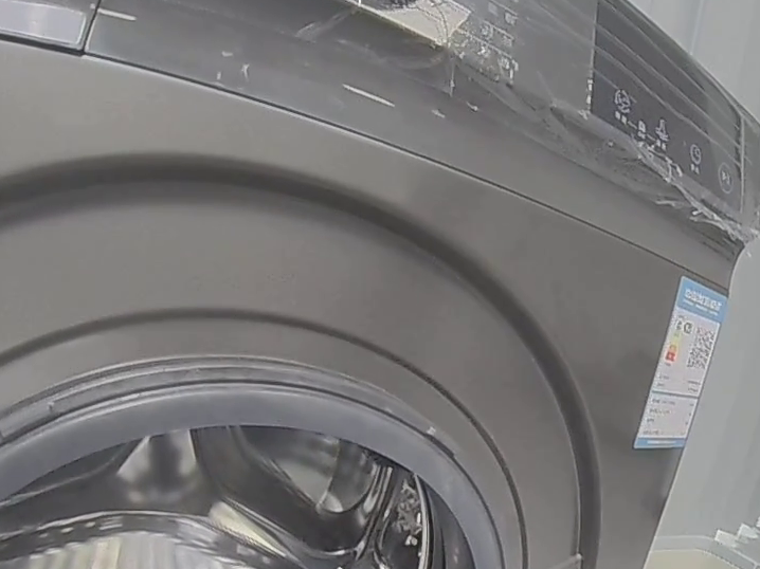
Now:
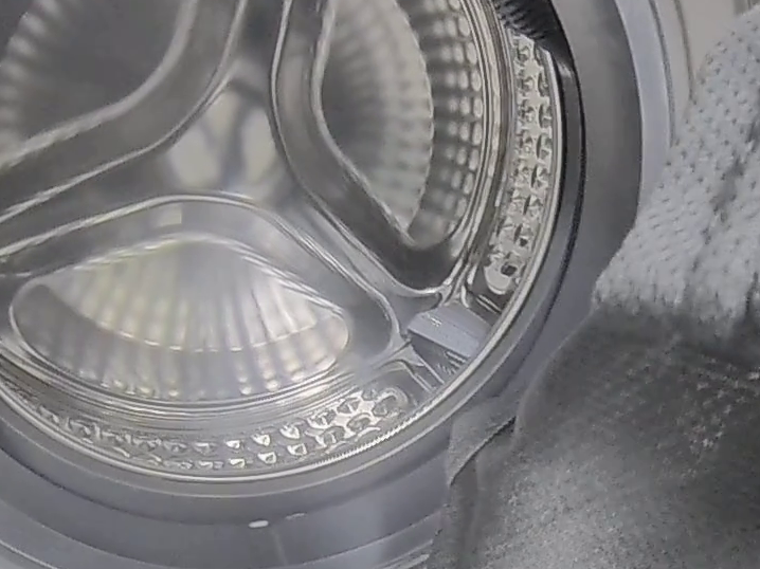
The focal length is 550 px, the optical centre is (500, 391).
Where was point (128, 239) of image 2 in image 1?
[79, 536]
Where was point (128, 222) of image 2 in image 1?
[78, 526]
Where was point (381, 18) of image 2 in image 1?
hidden
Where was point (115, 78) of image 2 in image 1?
hidden
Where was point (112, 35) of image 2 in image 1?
hidden
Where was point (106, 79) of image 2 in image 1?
hidden
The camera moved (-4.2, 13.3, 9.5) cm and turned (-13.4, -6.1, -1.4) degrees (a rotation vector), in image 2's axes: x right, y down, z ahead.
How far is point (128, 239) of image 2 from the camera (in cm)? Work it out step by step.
Match in image 1: (79, 536)
Lens distortion: too large to triangulate
Depth: about 37.1 cm
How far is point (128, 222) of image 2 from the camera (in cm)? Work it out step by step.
Match in image 1: (78, 526)
Lens distortion: too large to triangulate
Depth: about 36.4 cm
